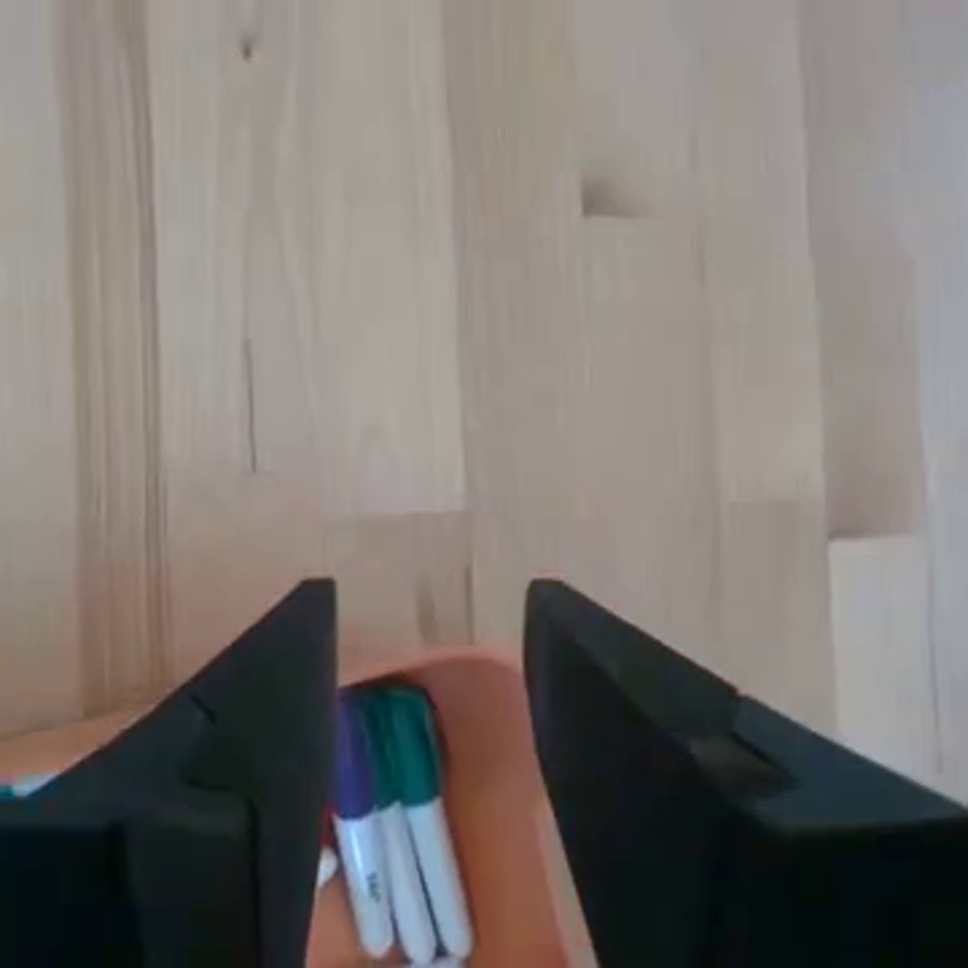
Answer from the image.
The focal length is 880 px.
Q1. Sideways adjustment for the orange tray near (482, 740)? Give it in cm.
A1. right: 2.4cm

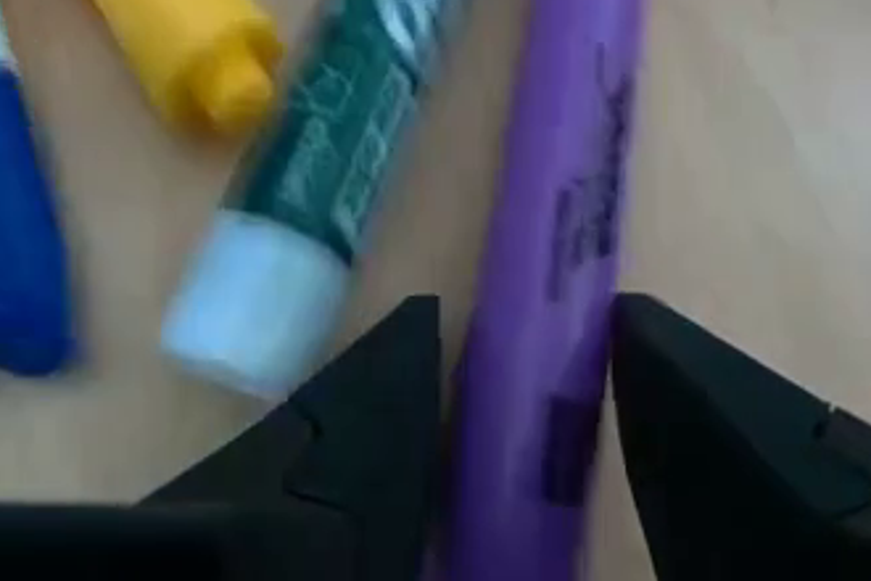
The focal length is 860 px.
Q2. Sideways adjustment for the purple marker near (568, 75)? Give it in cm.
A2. right: 0.8cm

